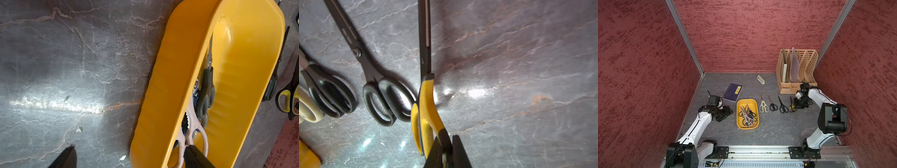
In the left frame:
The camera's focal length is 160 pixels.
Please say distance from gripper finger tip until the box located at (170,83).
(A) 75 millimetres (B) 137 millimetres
A

